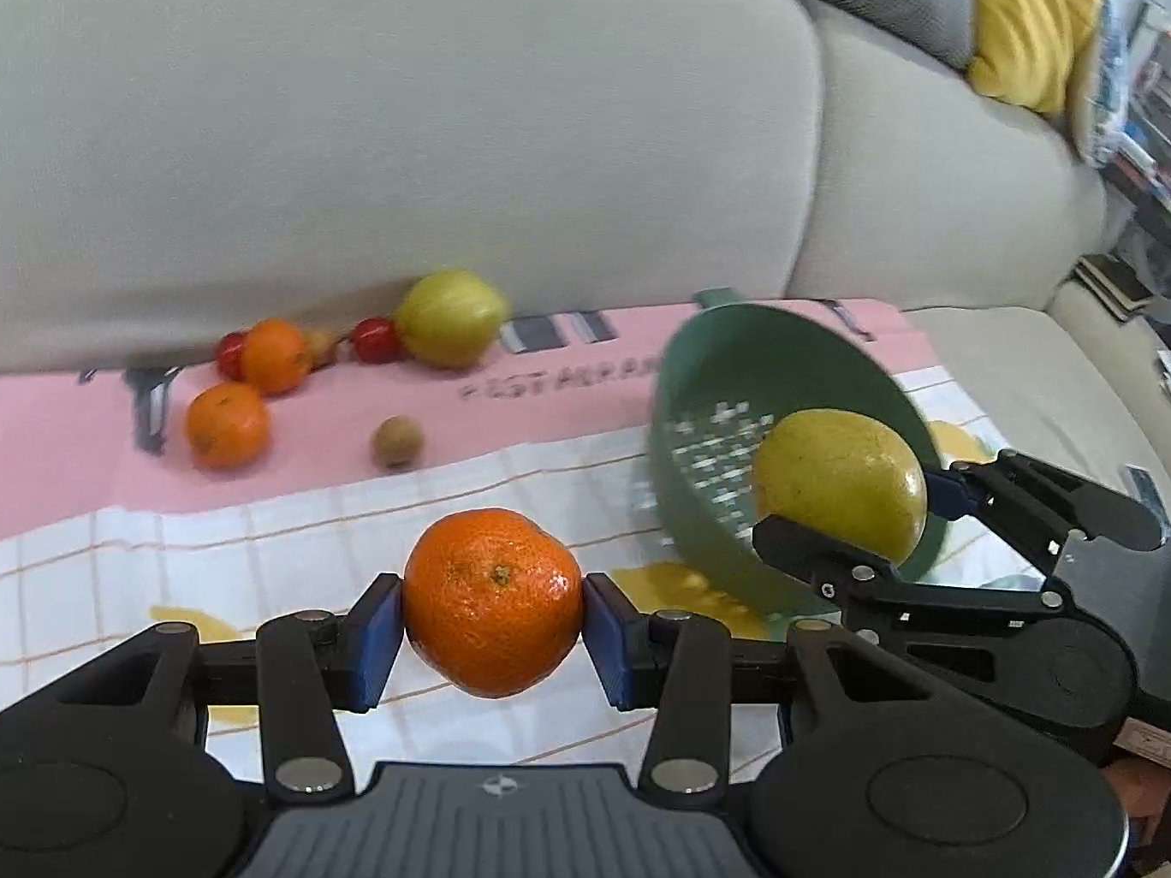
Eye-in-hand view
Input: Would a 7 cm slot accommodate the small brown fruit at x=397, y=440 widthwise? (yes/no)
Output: Yes.
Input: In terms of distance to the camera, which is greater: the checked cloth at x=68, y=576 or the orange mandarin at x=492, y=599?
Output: I'd go with the checked cloth.
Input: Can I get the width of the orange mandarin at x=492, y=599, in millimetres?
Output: 42 mm or so.
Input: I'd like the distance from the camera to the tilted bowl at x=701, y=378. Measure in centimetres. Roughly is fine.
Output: Maybe 40 cm.
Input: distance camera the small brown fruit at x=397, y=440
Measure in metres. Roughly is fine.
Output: That's 0.35 m.
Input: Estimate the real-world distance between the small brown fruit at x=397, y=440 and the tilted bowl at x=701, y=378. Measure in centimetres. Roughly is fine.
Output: approx 19 cm
